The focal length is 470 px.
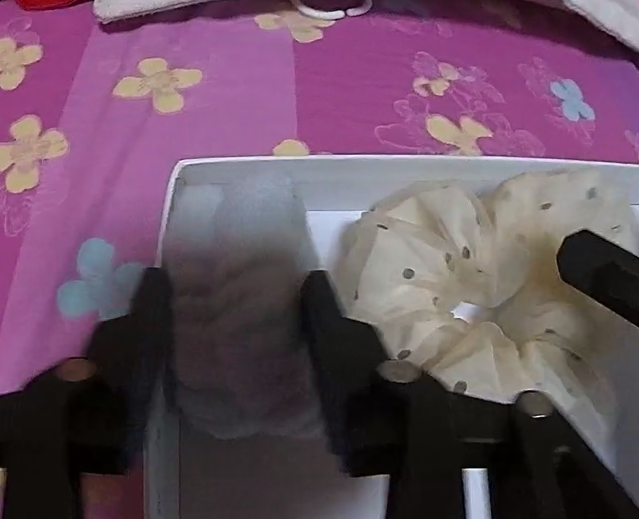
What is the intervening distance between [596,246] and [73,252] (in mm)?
188

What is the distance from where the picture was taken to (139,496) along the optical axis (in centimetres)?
14.1

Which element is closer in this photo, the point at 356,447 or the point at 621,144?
the point at 356,447

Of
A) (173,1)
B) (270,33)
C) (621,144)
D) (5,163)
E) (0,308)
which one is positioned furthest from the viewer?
(621,144)

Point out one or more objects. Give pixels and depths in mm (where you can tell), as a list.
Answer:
- white ring-like hair tie (330,3)
- cream dotted scrunchie (489,276): 166 mm
- fuzzy grey-pink scrunchie (238,360): 129 mm

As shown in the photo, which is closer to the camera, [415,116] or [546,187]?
[546,187]

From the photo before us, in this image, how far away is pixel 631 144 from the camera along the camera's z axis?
273 millimetres

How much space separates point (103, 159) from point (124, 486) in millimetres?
135

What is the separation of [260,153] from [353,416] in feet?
0.479

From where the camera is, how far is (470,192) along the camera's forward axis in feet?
0.593

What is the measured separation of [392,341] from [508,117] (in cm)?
16.6

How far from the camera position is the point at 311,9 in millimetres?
243

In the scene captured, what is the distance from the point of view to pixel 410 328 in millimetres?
153

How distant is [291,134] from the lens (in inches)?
8.23

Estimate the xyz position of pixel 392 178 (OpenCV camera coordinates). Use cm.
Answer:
(2.9, -3.1, 18.0)

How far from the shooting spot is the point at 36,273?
0.521 feet

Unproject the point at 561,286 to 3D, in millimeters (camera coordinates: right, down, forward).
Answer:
(94, 14, 164)

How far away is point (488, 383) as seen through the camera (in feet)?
0.466
